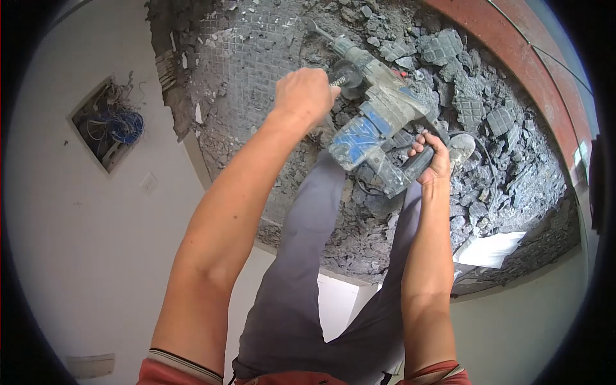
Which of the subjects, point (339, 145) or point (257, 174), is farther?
point (339, 145)

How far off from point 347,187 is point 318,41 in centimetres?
59.1

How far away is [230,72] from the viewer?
59.7cm

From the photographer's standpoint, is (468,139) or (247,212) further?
(468,139)

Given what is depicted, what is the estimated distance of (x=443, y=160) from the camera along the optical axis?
0.33 metres

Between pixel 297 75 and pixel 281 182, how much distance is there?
2.640 ft

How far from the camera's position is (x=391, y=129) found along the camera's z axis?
0.36 m

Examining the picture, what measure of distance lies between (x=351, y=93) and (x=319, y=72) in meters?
0.29

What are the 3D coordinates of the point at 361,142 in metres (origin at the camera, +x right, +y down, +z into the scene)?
(0.117, -0.087, 0.388)

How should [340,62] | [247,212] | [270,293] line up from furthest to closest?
[270,293], [340,62], [247,212]

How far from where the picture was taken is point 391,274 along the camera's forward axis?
1.403ft

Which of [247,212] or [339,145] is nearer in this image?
[247,212]

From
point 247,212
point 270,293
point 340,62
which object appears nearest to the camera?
point 247,212

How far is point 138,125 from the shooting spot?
45.0 cm

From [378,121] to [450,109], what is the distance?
0.29 m

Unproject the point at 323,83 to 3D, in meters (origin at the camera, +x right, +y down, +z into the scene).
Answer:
(0.027, -0.144, 0.254)

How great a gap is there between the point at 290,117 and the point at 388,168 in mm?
261

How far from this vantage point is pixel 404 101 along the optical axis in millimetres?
341

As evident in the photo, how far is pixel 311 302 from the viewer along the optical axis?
400mm

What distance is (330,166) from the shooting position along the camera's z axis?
2.047 feet

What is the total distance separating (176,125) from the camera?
2.640 feet

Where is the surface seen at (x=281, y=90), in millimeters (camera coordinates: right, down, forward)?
(-33, -136, 260)

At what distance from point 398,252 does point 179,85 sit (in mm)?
1042
